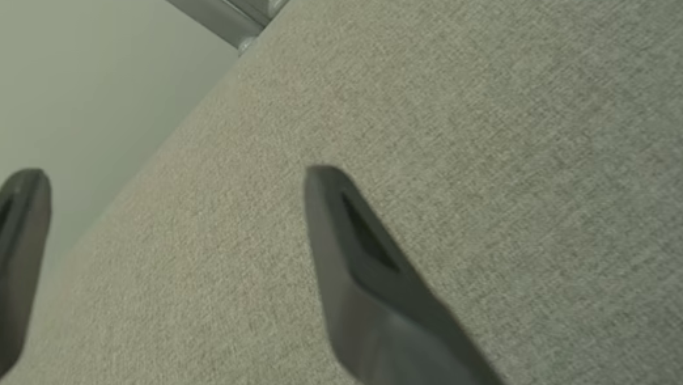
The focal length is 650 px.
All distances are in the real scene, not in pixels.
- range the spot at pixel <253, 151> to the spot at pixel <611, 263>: 19.5 cm
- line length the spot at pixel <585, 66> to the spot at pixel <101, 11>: 59.4 cm
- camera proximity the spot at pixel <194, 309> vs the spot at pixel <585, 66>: the spot at pixel <585, 66>
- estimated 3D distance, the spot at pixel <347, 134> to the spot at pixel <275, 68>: 10.9 cm
